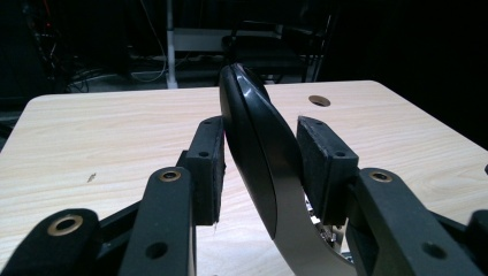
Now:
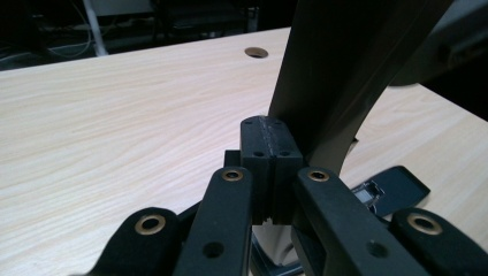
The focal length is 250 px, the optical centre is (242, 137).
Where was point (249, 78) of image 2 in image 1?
hidden
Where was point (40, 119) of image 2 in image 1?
[141, 133]
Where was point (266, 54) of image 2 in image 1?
[328, 103]
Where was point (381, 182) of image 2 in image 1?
hidden
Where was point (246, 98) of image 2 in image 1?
hidden
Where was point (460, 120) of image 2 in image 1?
out of view
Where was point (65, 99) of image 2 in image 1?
[159, 120]
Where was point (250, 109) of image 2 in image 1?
hidden
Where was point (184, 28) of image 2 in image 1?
[249, 68]
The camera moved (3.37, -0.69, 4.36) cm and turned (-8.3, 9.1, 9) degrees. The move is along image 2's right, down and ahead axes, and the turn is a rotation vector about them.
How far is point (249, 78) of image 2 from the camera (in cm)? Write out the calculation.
In image 1: hidden, so can't triangulate
Depth by eye: about 43.5 cm
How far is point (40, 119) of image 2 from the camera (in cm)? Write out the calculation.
In image 1: (141, 133)
Lens distortion: small
With the camera's turn undone = (141, 133) rotated by (8.3, -9.1, -9) degrees = (88, 115)
Shift in x = 88 - 40 = 48 px
Pixels from centre = 88 - 242 = -154 px
Depth = (focal length * move right - pixels from centre * move ahead) / shift = (250 * 3.37 - (-154) * 4.36) / 48 = (842.5 - (-671.44)) / 48 = 1513.94 / 48 = 31.5 cm
